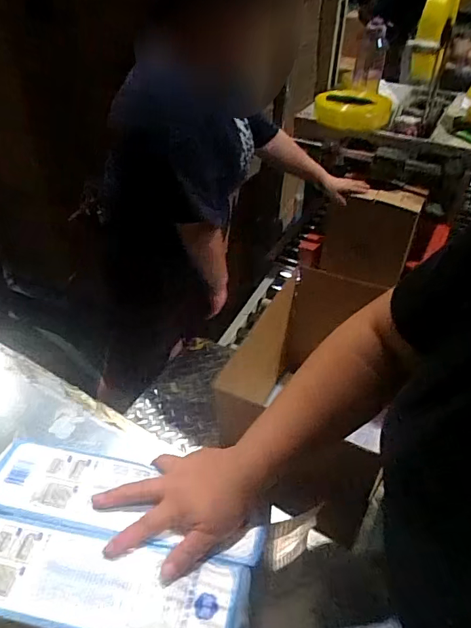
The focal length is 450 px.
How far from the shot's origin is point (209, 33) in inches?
47.69

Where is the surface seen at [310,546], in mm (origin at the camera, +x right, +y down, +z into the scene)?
(100, 312, 600)

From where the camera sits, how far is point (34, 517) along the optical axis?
482 millimetres

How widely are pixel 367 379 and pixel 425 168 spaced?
104.8 cm

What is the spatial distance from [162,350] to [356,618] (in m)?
1.643

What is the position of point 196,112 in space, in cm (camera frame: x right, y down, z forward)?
(-12.4, -63.7, 140.9)

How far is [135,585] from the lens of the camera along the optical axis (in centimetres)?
43.5

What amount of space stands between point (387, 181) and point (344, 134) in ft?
0.683

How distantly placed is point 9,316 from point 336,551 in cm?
181.7

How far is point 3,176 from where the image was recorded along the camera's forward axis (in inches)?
66.13

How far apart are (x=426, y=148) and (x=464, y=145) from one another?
99mm

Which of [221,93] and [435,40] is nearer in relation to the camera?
[435,40]

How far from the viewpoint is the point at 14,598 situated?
1.401 ft

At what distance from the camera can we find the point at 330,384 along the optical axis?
0.466 metres

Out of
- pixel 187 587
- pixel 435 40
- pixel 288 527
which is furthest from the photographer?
pixel 435 40

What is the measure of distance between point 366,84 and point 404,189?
496 millimetres

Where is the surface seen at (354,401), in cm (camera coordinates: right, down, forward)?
(12.6, 9.3, 47.4)

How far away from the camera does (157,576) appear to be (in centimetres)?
43.8

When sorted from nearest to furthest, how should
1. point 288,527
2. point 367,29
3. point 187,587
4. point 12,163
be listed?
point 187,587
point 288,527
point 367,29
point 12,163

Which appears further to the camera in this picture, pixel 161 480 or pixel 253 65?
pixel 253 65

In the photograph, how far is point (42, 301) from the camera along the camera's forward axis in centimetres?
204.7

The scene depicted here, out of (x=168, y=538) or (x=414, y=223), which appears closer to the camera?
(x=168, y=538)

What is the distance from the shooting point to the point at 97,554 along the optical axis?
17.94 inches
